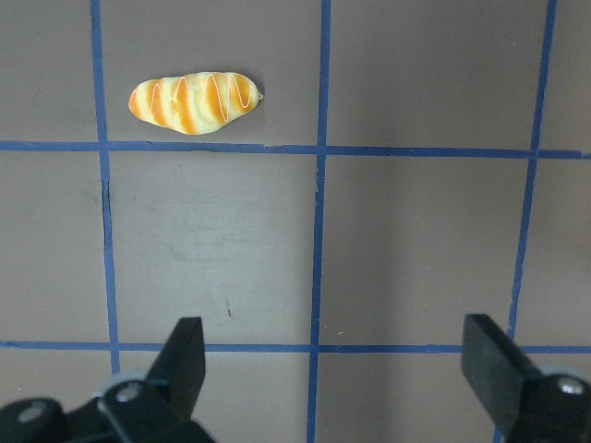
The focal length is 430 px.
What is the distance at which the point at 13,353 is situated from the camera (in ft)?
1.709

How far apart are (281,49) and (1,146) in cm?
32.5

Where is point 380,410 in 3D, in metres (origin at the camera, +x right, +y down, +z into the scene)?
(0.098, 0.242, 0.548)

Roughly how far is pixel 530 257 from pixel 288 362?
0.317 meters

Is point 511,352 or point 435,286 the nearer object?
point 511,352

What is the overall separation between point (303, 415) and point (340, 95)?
0.394 meters

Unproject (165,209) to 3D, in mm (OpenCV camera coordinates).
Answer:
(-156, -13, 492)

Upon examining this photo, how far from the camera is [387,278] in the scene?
0.514 meters

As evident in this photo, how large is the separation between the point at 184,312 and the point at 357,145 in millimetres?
283

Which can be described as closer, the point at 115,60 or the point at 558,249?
the point at 115,60

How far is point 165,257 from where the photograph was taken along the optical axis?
503 millimetres

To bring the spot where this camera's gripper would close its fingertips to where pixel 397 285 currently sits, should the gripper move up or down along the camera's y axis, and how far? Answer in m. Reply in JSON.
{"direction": "down", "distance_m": 0.040}

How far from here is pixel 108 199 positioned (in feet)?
1.602

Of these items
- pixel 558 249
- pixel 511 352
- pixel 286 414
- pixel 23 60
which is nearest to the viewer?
pixel 511 352

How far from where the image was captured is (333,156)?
48.4 cm

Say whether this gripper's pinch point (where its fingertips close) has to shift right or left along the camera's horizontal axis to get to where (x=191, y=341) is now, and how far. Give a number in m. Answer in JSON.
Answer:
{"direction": "left", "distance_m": 0.044}

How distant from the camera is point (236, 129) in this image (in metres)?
0.476

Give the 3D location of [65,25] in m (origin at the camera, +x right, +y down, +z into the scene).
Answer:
(-0.250, -0.204, 0.451)

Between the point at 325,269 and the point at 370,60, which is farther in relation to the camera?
the point at 325,269

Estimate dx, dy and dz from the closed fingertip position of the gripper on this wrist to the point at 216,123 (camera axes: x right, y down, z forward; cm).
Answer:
(-10.1, -13.8, 28.6)

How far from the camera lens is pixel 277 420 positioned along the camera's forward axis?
1.795ft

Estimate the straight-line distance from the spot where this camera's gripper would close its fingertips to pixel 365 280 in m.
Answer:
0.362

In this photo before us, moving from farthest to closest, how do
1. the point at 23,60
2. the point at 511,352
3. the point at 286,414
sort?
1. the point at 286,414
2. the point at 23,60
3. the point at 511,352

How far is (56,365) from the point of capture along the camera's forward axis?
0.525 metres

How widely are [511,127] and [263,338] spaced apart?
0.376m

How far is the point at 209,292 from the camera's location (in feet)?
1.681

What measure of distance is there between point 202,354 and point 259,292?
375 millimetres
